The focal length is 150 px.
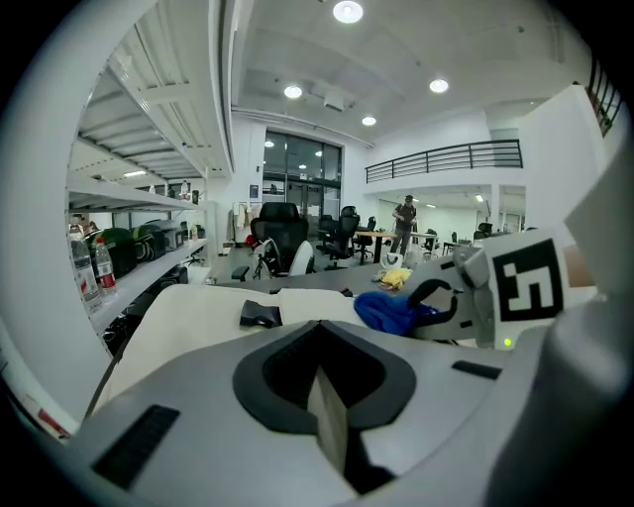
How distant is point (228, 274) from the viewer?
2810mm

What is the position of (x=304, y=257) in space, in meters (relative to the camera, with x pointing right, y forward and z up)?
(-0.077, 0.951, -0.061)

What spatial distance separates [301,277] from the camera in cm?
60.9

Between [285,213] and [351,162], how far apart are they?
6.162 metres

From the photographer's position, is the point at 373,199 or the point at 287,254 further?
the point at 373,199

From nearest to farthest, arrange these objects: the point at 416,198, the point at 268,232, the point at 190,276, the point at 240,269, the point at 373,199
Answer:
1. the point at 240,269
2. the point at 268,232
3. the point at 190,276
4. the point at 416,198
5. the point at 373,199

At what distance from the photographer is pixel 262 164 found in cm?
470.3

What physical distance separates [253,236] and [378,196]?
6704 mm

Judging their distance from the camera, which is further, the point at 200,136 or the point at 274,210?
the point at 200,136

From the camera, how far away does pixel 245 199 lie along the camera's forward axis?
471.4cm

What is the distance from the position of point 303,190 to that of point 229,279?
4.487 m

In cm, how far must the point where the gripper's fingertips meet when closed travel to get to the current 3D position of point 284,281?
47.4

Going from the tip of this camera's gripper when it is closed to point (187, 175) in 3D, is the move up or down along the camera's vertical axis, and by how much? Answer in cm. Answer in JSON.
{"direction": "up", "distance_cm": 97.7}

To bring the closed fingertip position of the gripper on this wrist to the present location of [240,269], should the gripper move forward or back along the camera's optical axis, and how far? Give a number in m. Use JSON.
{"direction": "forward", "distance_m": 0.897}

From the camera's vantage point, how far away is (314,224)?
590.9 cm

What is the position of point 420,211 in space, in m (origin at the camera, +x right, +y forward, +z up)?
(4.671, 5.833, 1.670)

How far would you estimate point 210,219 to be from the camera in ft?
13.476

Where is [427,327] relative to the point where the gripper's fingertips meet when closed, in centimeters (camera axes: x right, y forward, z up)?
(12.2, 3.0, -3.9)

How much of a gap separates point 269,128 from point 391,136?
493.1 cm

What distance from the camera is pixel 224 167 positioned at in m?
3.377

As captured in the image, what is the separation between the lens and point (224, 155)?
8.734 ft

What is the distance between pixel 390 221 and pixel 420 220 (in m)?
1.360

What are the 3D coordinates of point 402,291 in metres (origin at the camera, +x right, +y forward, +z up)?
(0.112, 0.175, -0.057)

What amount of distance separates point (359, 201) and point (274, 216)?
6.032 m

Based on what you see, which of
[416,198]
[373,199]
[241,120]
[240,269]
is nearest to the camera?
[240,269]

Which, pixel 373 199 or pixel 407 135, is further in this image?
pixel 373 199

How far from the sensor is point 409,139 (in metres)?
4.374
